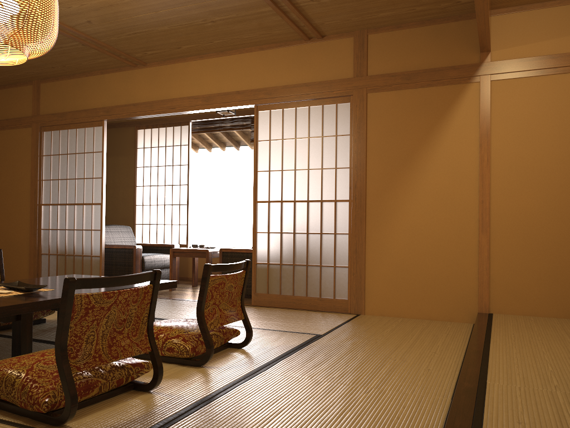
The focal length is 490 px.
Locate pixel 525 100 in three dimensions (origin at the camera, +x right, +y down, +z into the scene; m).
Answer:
(1.87, -0.95, 3.83)

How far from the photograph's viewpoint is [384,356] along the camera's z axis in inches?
113

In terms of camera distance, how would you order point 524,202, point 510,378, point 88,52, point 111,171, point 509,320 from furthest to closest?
point 111,171, point 88,52, point 524,202, point 509,320, point 510,378

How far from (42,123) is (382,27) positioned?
13.5 ft

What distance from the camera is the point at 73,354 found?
1847 mm

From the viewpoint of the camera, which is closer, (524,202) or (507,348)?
(507,348)

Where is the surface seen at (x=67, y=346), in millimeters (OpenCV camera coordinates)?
(-804, 453, 1820)

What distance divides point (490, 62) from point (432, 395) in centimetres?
284

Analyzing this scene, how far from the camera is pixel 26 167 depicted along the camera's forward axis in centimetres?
601

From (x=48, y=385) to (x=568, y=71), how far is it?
3.96 meters

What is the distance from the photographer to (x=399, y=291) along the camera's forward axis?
4191 millimetres

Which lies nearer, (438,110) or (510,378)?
(510,378)

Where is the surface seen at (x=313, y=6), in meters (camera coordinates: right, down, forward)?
(0.22, -1.72, 3.91)

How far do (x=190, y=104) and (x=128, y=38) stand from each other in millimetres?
830

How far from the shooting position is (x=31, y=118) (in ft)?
19.6

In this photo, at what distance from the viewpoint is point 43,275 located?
876cm

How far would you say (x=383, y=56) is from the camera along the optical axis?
428 cm

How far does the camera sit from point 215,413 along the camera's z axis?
6.39ft

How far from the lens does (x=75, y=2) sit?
3.89 metres

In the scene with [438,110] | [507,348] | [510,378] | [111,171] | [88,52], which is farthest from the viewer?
[111,171]

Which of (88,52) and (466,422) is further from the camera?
(88,52)

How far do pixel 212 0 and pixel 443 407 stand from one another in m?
3.30

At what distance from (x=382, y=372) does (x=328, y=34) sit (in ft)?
10.3
